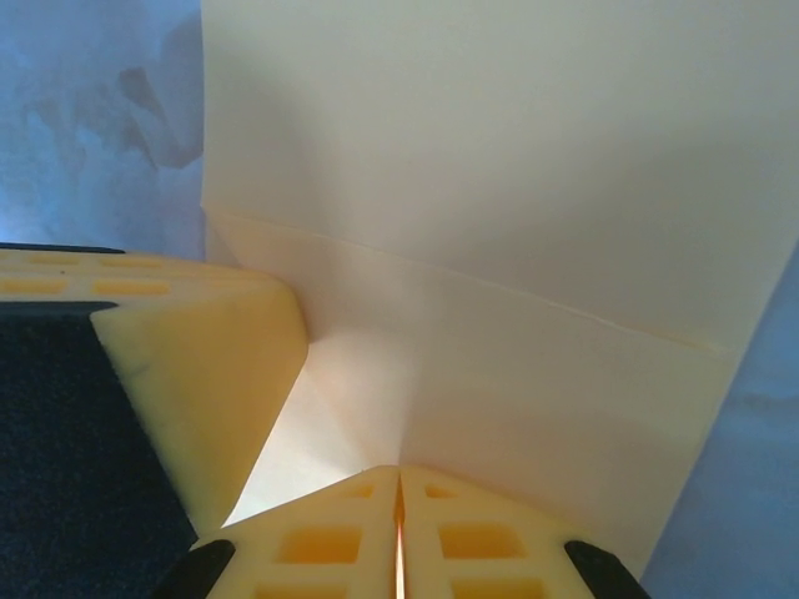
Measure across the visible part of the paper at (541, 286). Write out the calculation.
Actual size ≈ 7.2 cm
Edges: (295, 286), (773, 286)
Apparent size = 773 − 295 = 478 px
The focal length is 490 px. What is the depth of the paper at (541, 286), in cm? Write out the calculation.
Distance from the camera = focal length × actual size / apparent size = 490 × 7.2 / 478 = 7.4 cm
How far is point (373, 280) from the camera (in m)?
0.084
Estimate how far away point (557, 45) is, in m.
0.061
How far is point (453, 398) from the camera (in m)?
0.082
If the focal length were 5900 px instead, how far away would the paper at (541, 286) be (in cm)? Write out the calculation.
Distance from the camera = focal length × actual size / apparent size = 5900 × 7.2 / 478 = 88.9 cm
